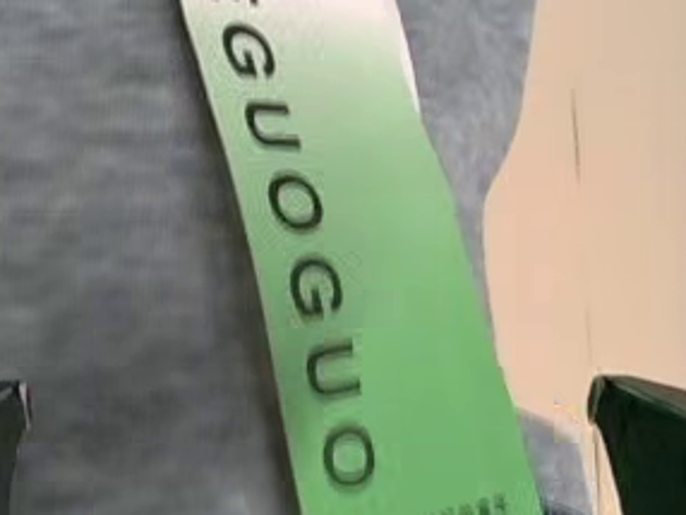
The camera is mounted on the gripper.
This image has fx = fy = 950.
The spot at (x=272, y=25) appears at a camera distance of fourteen centimetres.
The spot at (x=56, y=221) appears at a camera distance of eleven centimetres.
The spot at (x=39, y=396) appears at a camera distance of eleven centimetres.
The spot at (x=358, y=128) appears at a camera distance of fourteen centimetres.
The spot at (x=269, y=303) appears at a camera distance of thirteen centimetres.
The spot at (x=116, y=267) appears at a camera distance of twelve centimetres.
The real-world distance between the spot at (x=56, y=221) and the spot at (x=269, y=303) is approximately three centimetres.
